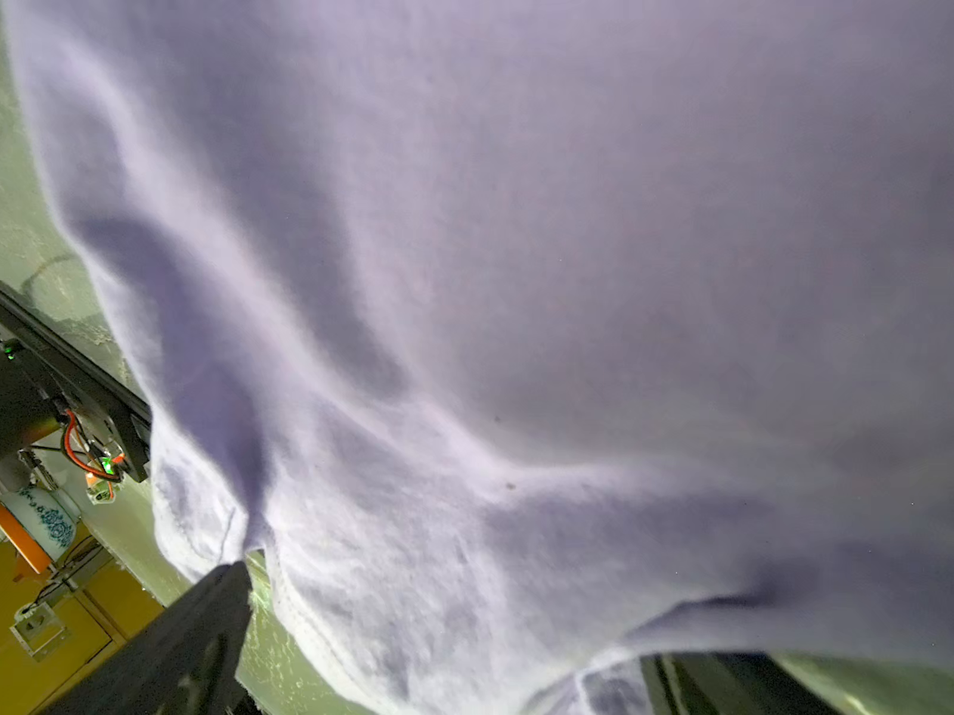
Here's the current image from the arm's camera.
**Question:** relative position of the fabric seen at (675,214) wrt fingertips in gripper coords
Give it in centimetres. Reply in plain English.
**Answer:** To land the fingertips on the fabric, translate the gripper 3.5 cm right, 7.9 cm up and 0.1 cm forward.

